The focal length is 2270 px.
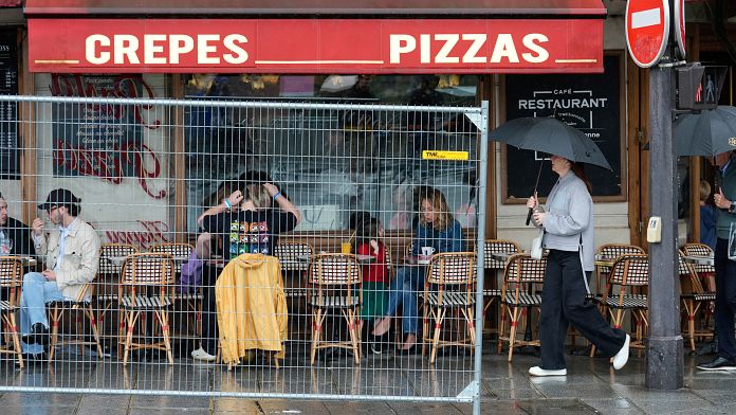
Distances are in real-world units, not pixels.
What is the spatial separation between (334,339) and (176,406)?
2.25 metres

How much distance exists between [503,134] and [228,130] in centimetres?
299

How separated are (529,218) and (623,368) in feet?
6.06

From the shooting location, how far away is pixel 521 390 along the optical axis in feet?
57.2

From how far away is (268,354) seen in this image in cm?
1564

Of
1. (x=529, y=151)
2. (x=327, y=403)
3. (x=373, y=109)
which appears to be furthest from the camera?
(x=529, y=151)

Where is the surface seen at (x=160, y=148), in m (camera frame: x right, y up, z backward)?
(-1.78, 0.50, -19.45)

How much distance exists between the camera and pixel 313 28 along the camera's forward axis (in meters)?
18.6

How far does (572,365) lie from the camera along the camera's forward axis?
19484mm

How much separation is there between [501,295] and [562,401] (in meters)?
3.60

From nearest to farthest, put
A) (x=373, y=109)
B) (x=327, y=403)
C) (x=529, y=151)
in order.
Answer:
(x=373, y=109) → (x=327, y=403) → (x=529, y=151)

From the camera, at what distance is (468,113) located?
45.1ft

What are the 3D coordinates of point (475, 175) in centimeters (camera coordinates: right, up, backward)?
(81, 24, -1716)

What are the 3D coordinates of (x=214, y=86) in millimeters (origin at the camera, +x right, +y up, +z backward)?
(-1454, 1144, -21484)

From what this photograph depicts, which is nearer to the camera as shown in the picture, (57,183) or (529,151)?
(57,183)

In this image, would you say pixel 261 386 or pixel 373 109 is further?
pixel 261 386

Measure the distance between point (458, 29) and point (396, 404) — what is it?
12.6 feet

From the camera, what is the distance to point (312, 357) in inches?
654

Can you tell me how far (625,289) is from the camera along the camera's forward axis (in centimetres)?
2102

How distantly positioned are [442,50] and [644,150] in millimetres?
3684

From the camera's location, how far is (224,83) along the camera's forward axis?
2144cm

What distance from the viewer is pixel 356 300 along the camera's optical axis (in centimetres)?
1814
